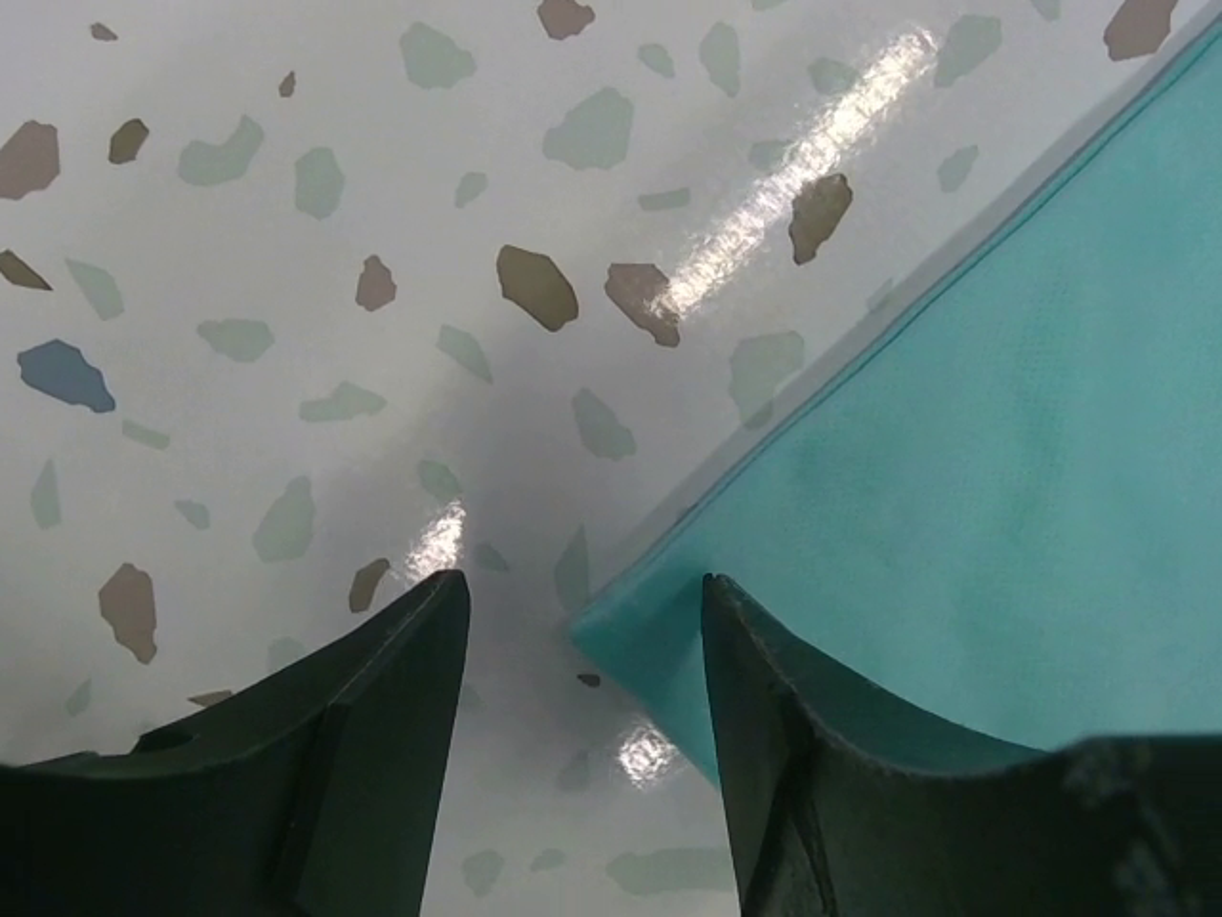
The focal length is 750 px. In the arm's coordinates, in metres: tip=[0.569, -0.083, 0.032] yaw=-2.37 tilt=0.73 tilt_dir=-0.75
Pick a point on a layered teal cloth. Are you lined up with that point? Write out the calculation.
Layered teal cloth: pixel (986, 520)
Spot straight below the gripper: (588, 567)
Error right in the picture ≈ 0.088 m
Error up in the picture ≈ 0.012 m
Picture right, in the arm's axes = (cos(yaw), sin(yaw)) = (cos(-2.37), sin(-2.37)) = (-0.717, -0.697)
Picture up, in the arm's axes = (-sin(yaw), cos(yaw)) = (0.697, -0.717)
Move = error right × picture right + error up × picture up = 0.088 × (-0.717, -0.697) + 0.012 × (0.697, -0.717) = (-0.055, -0.070) m
Target = tip + move = (0.569, -0.083) + (-0.055, -0.070) = (0.514, -0.153) m
Length of the move = √((-0.055)² + (-0.070)²) = 0.089 m
Lined up (within 0.02 m)? 0.089 ≥ 0.02, so no
